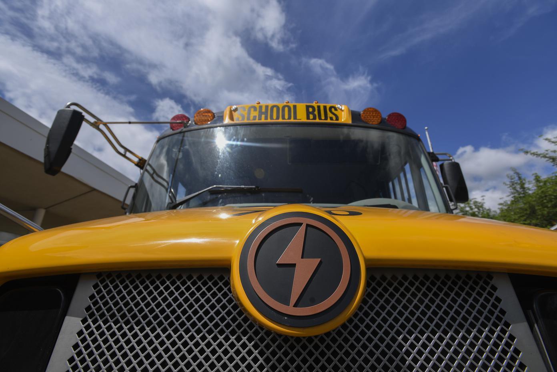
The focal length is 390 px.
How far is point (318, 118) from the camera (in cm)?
266.3
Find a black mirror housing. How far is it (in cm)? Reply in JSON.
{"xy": [61, 139], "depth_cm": 226.6}
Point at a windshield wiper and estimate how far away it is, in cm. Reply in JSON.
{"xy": [229, 190], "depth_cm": 221.7}
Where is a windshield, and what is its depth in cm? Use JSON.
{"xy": [289, 168], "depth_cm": 236.1}
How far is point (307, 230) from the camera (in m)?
1.264
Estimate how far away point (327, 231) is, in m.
1.260
